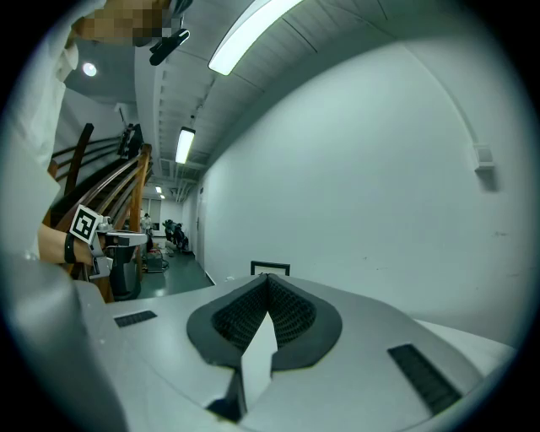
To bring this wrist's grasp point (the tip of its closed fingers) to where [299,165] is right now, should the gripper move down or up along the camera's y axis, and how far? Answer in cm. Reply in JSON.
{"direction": "up", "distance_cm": 34.8}

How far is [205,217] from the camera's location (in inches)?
91.30

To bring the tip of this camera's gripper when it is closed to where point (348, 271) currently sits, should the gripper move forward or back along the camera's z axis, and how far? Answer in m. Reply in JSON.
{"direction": "forward", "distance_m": 0.378}

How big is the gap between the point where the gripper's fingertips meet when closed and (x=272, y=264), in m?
0.38

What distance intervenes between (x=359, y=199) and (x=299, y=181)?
35.3cm

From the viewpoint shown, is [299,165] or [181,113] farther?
[181,113]

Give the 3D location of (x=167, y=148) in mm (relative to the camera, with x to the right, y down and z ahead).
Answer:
(-2174, -1414, 2110)

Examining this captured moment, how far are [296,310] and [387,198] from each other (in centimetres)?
56.2

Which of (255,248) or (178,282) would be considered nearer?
(255,248)

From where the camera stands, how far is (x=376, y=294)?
0.38 m

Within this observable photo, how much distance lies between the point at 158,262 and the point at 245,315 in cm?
297.9

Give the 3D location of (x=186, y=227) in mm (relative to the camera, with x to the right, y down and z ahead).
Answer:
(-2815, 444, 3855)

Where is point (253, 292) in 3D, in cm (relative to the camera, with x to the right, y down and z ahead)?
(-1.2, 5.9, 8.7)

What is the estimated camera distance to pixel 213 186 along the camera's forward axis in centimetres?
207.9

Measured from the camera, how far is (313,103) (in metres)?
0.66

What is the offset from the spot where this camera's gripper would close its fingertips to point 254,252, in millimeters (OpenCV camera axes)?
(-117, 265, 919)

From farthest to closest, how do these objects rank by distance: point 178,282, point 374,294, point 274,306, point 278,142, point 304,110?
point 178,282
point 278,142
point 304,110
point 374,294
point 274,306

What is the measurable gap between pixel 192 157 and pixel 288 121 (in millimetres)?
2722

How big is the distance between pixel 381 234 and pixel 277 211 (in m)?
0.61

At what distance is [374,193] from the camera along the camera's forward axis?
0.43 meters

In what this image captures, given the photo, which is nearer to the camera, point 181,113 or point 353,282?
point 353,282

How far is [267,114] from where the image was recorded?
3.436ft

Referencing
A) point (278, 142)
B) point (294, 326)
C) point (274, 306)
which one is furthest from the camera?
point (278, 142)

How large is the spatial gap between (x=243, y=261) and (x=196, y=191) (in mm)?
3080

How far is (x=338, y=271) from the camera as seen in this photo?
0.52 metres

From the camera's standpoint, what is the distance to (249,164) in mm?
1192

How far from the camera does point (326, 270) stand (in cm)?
56.6
